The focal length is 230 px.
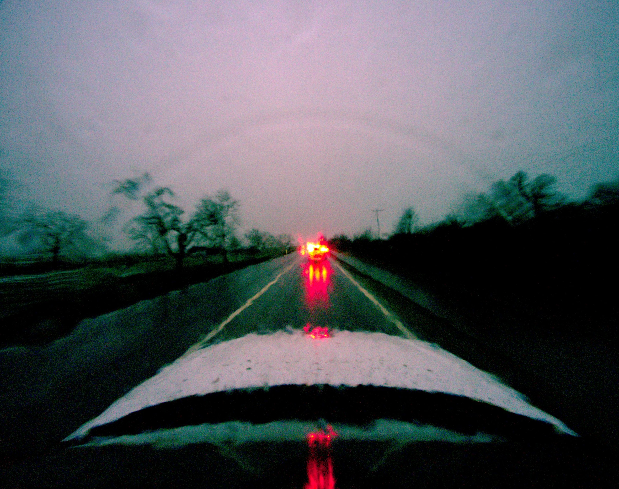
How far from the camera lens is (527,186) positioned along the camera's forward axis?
170 feet

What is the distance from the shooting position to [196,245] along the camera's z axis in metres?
26.0

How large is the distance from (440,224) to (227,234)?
32.3m

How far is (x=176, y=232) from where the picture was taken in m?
25.5

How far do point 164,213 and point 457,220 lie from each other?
26074mm

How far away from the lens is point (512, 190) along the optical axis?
5385cm

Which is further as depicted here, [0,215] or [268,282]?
[0,215]

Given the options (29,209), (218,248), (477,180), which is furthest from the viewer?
(218,248)

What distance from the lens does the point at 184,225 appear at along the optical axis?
24.4 metres

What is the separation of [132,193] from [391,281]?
25.5 m

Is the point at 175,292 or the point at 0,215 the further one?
the point at 0,215

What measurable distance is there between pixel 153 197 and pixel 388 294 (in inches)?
1018

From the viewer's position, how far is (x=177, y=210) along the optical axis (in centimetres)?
2247

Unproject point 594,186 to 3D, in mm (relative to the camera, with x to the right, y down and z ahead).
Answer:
(44222, -8801, 36469)

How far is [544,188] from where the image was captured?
4939cm

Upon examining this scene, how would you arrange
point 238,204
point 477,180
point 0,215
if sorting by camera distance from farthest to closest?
point 238,204 → point 0,215 → point 477,180

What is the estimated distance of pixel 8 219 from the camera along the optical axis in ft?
55.5

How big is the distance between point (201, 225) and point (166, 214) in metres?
3.50

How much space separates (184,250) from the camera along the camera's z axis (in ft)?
81.8

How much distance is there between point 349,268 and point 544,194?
58744mm

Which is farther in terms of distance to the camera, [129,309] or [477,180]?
[477,180]

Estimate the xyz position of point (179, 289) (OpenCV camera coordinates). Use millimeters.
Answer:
(-5602, 1900, 9653)

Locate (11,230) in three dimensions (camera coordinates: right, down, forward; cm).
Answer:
(-2373, -98, 1815)
